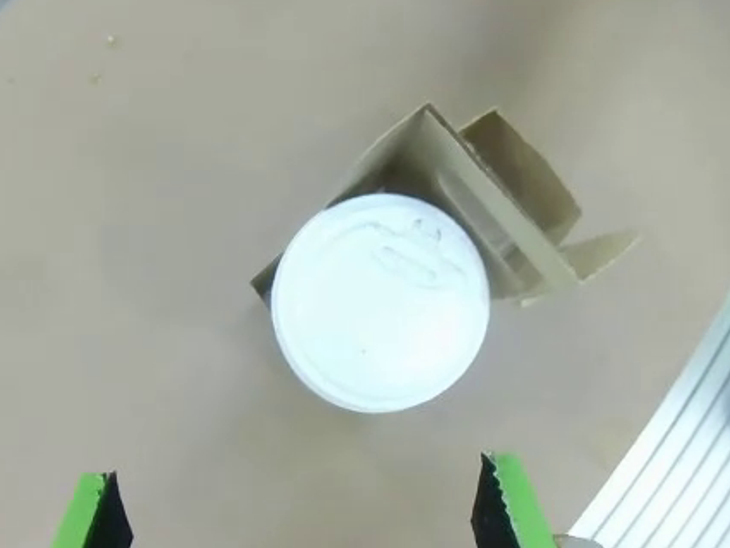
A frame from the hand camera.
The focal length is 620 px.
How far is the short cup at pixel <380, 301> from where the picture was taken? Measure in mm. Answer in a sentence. The distance between the lens and the short cup at pixel <380, 301> is 249 mm.
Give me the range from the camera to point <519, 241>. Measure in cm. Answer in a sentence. From the viewpoint of this photo, point <519, 241> is 24.0 cm away.
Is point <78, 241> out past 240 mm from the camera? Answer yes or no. yes
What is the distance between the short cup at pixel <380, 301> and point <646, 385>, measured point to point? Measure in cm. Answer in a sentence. The estimated distance from point <646, 385> to the short cup at pixel <380, 301> is 29.8 cm.
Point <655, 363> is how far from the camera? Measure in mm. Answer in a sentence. Seen from the camera, point <655, 363> lies at a depth of 448 mm.
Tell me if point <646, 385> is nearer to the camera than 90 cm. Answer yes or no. yes
